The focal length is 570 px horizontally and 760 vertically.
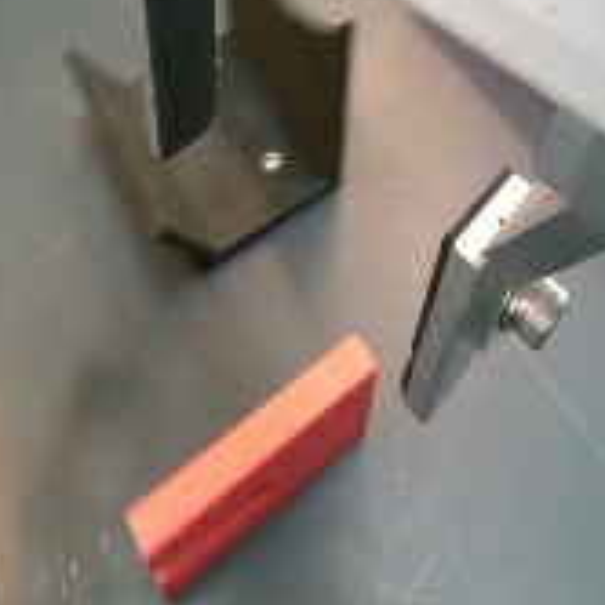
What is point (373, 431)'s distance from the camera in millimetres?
251

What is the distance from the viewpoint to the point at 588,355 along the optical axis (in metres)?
0.272

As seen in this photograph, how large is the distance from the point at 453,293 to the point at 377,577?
0.456ft

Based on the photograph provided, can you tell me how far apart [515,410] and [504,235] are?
0.172 m

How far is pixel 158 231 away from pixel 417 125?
165 mm

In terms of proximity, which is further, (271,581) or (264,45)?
(264,45)

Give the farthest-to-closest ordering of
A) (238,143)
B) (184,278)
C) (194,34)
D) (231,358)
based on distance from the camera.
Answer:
(238,143)
(184,278)
(231,358)
(194,34)

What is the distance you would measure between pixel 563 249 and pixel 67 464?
212 millimetres

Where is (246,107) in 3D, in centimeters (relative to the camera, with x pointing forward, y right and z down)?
(33.4, -3.3, -8.4)

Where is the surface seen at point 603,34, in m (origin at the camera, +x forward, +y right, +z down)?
(0.065, 0.032, -0.021)

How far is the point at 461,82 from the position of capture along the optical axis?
35.8 centimetres

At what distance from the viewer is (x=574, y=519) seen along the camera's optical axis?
0.235 m

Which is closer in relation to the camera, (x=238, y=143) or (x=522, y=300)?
(x=522, y=300)

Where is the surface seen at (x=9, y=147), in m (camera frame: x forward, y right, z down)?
(0.329, -0.174, -0.069)

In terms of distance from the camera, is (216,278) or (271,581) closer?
(271,581)

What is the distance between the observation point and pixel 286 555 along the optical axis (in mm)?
225

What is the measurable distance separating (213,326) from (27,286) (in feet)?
0.327

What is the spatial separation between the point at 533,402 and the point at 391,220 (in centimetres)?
9.8

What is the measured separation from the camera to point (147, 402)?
0.255m

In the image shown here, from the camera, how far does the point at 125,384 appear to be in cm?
25.9

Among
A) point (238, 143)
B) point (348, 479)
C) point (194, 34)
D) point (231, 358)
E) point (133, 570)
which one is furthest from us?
point (238, 143)

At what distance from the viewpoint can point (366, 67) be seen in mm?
364

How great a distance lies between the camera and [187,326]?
274 millimetres
